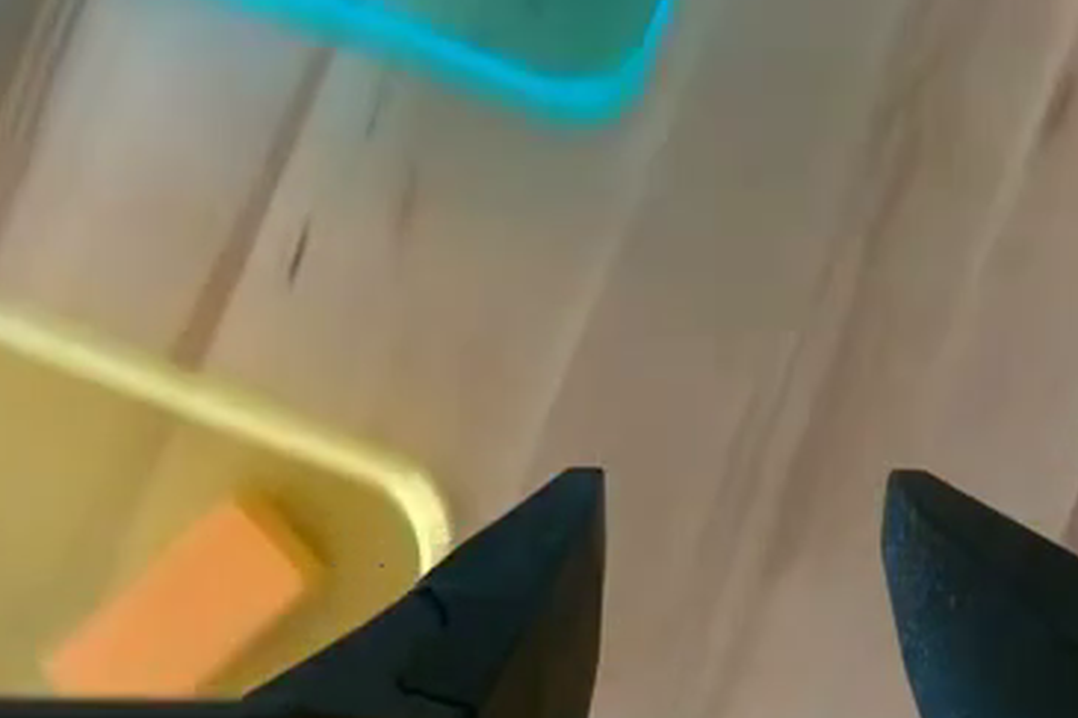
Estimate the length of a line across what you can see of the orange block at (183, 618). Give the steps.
Real span ≈ 3.0 cm
Endpoints: (143, 574), (226, 666)
Apparent span = sqrt((226 - 143)^2 + (666 - 574)^2) = 124 px
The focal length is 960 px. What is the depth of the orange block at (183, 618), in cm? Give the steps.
Distance = focal length * real span / apparent span = 960 * 3.0 / 124 = 23.2 cm
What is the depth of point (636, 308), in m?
0.25
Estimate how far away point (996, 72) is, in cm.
25.0
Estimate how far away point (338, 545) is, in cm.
24.3
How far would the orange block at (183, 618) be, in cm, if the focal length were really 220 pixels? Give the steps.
Distance = focal length * real span / apparent span = 220 * 3.0 / 124 = 5.3 cm
